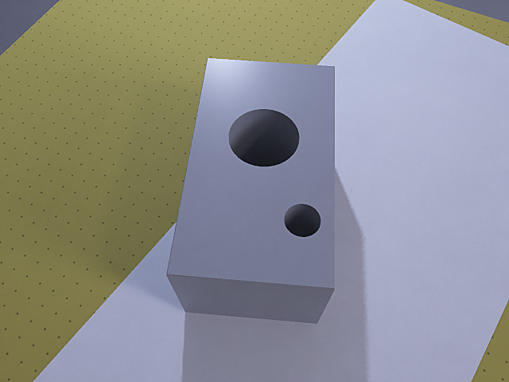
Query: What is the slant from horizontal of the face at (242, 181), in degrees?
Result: 0°
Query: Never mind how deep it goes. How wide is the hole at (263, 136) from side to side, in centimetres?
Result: 4.5 cm
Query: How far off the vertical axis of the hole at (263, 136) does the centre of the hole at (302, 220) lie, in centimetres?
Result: 6.2 cm
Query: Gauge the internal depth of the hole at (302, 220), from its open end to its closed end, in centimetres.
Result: 3.1 cm
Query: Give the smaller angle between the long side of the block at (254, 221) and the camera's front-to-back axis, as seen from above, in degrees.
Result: 5°
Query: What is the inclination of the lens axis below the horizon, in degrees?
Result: 61°
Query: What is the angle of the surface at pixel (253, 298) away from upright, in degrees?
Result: 0°
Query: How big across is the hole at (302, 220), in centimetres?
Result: 2.1 cm
